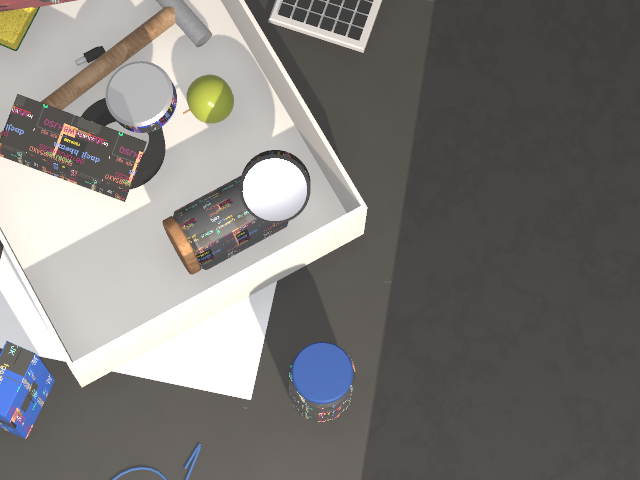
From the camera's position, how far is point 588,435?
10.097 feet

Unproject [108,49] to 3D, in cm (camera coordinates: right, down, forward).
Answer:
(-27.3, -24.6, 230.4)

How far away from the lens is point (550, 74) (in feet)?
10.66

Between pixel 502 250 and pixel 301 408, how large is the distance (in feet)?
3.61

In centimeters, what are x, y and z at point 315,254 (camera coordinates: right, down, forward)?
(-0.6, 1.8, 220.9)

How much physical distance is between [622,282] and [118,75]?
125.9 centimetres

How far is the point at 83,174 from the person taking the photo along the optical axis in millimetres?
2108

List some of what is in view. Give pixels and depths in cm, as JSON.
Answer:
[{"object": "jar", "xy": [321, 381], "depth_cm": 206.7}, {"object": "box", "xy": [71, 147], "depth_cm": 210.9}]

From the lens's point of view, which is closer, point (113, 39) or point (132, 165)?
point (132, 165)

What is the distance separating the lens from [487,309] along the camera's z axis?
10.279 feet

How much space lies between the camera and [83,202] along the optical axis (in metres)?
2.25

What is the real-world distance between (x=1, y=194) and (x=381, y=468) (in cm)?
105.4

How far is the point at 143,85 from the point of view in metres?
2.20

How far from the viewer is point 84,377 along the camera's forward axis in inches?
84.67

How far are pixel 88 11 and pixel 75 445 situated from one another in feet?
1.86

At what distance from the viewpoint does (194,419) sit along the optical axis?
7.161ft

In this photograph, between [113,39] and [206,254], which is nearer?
[206,254]
